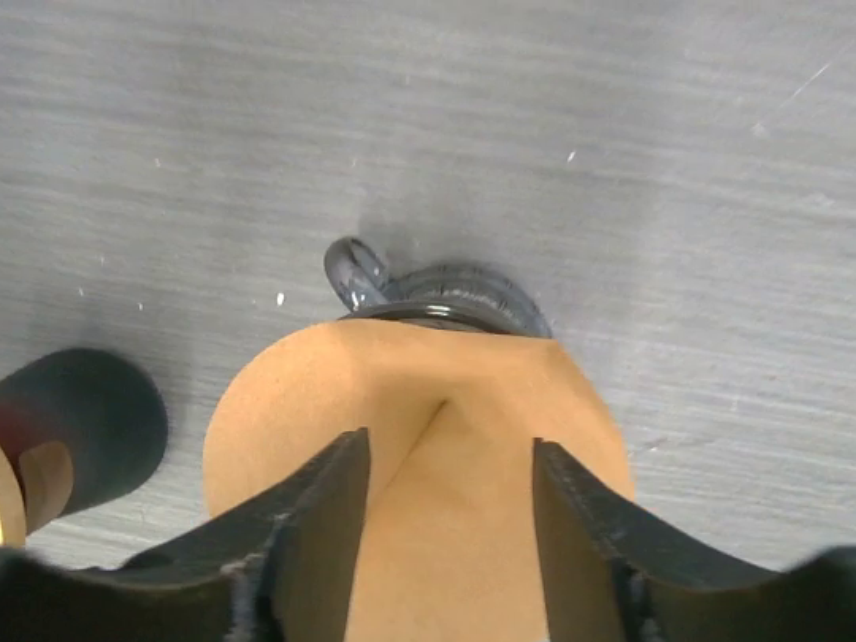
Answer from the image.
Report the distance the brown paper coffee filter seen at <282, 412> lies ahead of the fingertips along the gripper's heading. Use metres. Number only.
0.014
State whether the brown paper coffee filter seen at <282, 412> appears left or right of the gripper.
left
